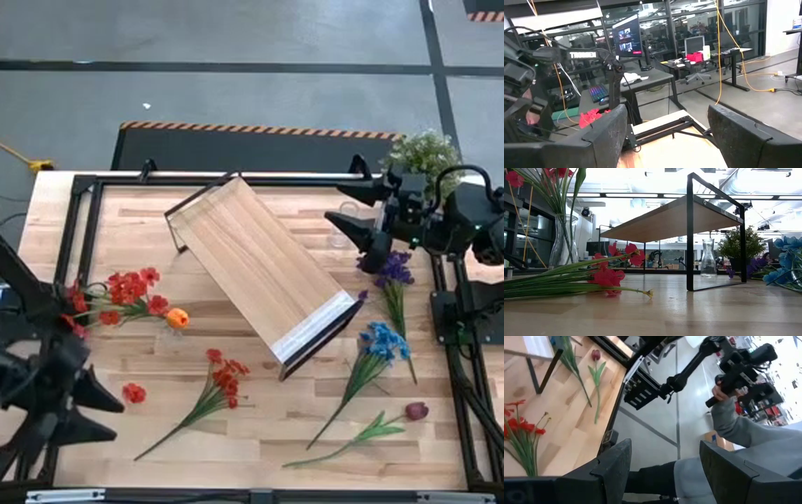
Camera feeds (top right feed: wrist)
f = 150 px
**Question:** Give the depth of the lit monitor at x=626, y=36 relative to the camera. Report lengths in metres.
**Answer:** 1.299 metres

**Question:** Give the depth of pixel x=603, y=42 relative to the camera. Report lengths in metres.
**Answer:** 3.453 metres

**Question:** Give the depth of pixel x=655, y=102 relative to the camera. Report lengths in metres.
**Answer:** 3.139 metres

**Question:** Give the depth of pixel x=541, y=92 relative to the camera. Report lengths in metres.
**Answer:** 2.920 metres

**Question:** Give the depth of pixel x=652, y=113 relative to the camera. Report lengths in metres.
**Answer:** 2.718 metres

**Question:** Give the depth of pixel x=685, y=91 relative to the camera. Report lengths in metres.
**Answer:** 3.397 metres

